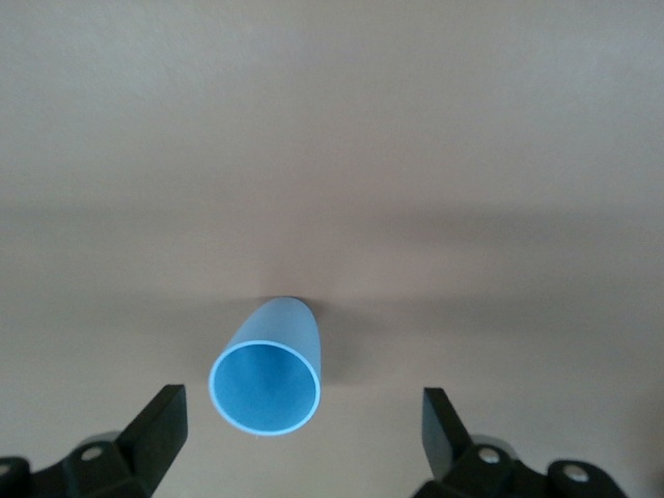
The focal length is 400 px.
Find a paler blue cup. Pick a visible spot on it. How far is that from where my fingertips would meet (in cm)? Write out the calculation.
Where the fingertips would meet: pixel (308, 396), depth: about 16.4 cm
Paler blue cup: pixel (264, 384), depth: about 33.2 cm
Ahead = object depth - fingertip depth = 33.2 - 16.4 = 16.8 cm
Right of the fingertips: about -4.7 cm
Down from the fingertips: about 5.1 cm
Straight-line distance = sqrt(ahead^2 + right^2 + down^2) = sqrt(16.8^2 + (-4.7)^2 + 5.1^2) = 18.2 cm
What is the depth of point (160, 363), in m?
0.397
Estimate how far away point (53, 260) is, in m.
0.366
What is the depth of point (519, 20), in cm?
30.3
